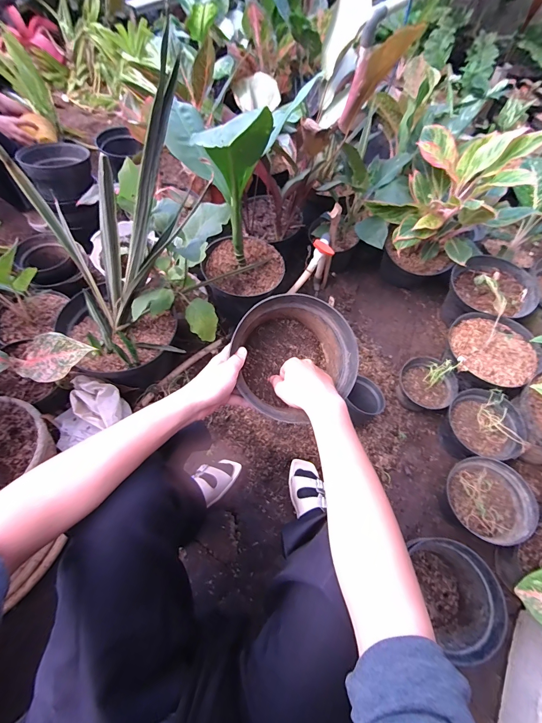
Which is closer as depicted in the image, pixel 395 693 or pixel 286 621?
pixel 395 693

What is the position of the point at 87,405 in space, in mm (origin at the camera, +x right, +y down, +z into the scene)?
(-433, 105, 757)

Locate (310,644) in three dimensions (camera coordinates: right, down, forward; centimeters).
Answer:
(4.2, 30.4, 34.4)

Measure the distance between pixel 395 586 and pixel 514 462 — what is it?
79.3 cm

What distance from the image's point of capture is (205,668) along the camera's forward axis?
1.323 feet

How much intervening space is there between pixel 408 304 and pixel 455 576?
2.748 feet

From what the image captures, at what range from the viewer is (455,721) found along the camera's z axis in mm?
206

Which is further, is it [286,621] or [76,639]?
[286,621]

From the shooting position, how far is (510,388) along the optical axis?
829 mm

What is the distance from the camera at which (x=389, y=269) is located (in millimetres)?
1184

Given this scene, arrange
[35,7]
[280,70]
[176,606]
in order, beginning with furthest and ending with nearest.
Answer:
[35,7]
[280,70]
[176,606]

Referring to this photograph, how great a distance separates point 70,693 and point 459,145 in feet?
4.329

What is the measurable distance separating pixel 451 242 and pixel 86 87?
1901 mm

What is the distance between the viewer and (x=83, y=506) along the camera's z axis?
0.984 ft

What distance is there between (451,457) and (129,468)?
851 mm

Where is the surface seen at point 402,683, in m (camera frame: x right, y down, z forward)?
(0.089, 0.218, 0.217)

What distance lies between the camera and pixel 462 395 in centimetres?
83.8

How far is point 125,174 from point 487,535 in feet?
3.572

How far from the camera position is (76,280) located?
938 mm

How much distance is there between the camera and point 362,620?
28.4 centimetres

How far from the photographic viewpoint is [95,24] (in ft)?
4.967

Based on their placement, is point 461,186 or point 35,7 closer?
point 461,186

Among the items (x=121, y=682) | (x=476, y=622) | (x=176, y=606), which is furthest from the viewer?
(x=476, y=622)
